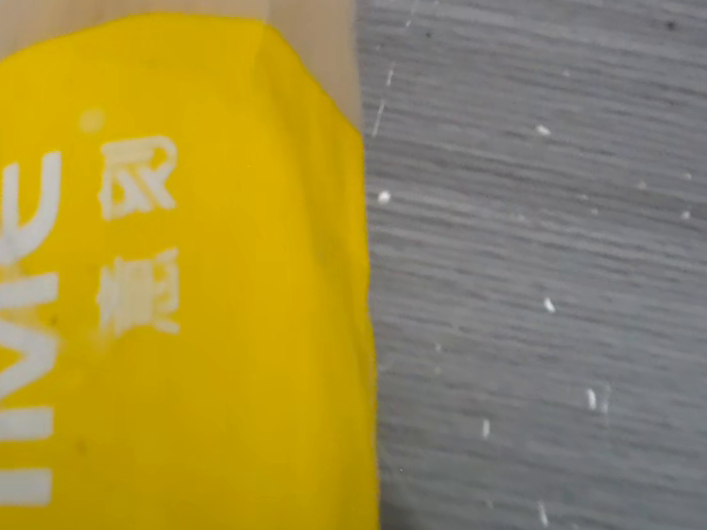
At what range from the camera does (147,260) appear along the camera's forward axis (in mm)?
66

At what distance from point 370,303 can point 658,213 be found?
0.207 feet

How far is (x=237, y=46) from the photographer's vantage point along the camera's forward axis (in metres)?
0.078

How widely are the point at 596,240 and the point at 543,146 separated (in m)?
0.020

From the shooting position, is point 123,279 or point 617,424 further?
point 617,424

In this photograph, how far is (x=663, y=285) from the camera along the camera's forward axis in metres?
0.147

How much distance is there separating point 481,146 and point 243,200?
3.10 inches

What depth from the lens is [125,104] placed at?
0.072m

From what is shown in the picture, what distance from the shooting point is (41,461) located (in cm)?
6.1

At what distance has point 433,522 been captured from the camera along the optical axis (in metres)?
0.119

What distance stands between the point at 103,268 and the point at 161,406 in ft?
0.052

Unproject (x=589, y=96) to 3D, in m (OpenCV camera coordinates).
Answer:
(0.045, -0.032, 0.153)

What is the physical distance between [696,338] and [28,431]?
0.128m

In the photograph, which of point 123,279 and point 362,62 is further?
point 362,62

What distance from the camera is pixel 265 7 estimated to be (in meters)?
0.090

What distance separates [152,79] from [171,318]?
28mm

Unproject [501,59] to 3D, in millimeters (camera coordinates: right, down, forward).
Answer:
(28, -40, 148)

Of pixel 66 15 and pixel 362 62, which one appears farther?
pixel 362 62

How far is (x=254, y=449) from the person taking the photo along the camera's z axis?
67 millimetres

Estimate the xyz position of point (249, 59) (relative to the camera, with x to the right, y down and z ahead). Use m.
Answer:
(-0.013, -0.024, 0.078)

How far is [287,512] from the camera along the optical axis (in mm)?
68
